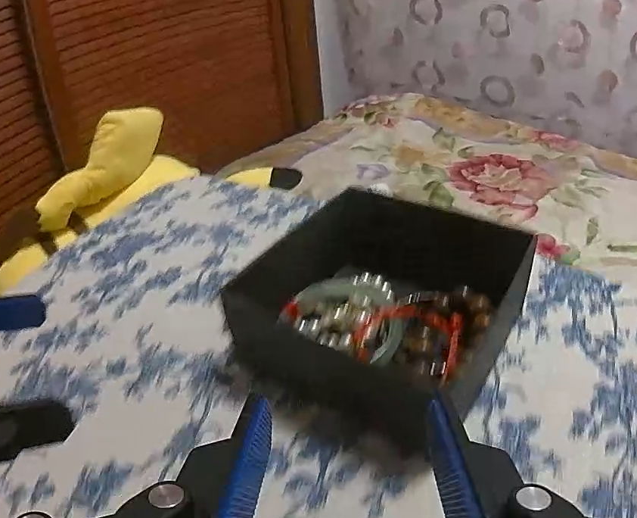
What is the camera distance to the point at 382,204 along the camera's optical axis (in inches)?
11.68

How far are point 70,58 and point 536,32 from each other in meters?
1.71

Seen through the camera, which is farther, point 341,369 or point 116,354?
point 116,354

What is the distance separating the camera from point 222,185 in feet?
1.56

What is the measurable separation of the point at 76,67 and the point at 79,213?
1.163ft

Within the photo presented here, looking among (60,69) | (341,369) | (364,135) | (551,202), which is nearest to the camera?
(341,369)

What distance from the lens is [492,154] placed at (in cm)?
115.4

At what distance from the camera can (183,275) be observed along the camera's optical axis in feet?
1.15

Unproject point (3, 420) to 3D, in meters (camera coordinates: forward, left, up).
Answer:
(0.121, 0.105, -0.050)

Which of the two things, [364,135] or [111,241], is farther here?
[364,135]

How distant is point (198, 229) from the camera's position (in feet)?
1.33

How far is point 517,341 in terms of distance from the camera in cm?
25.4

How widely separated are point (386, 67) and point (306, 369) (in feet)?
7.08

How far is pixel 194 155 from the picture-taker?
1.12 metres

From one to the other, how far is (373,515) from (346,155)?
100.0 centimetres

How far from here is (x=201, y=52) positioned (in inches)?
41.00

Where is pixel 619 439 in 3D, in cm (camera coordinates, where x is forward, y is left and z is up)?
(18.7, -15.1, -8.9)

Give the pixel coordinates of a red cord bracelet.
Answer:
(427, 322)
